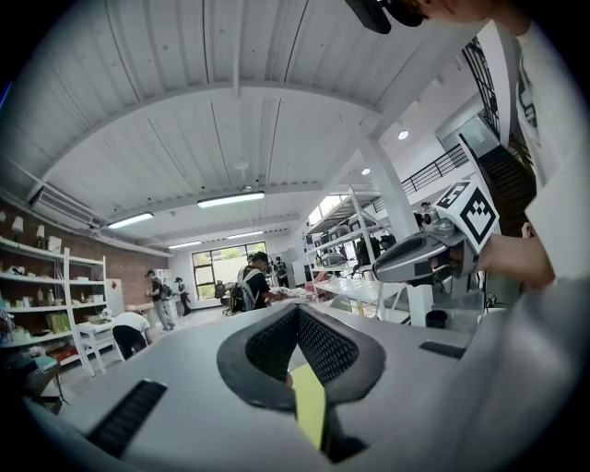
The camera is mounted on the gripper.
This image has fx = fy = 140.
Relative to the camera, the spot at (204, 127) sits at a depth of 1.22 m.
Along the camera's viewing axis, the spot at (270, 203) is 3.65 m out.
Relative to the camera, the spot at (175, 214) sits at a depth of 2.73 m.
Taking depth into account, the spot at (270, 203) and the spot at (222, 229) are 1.87 m apart.
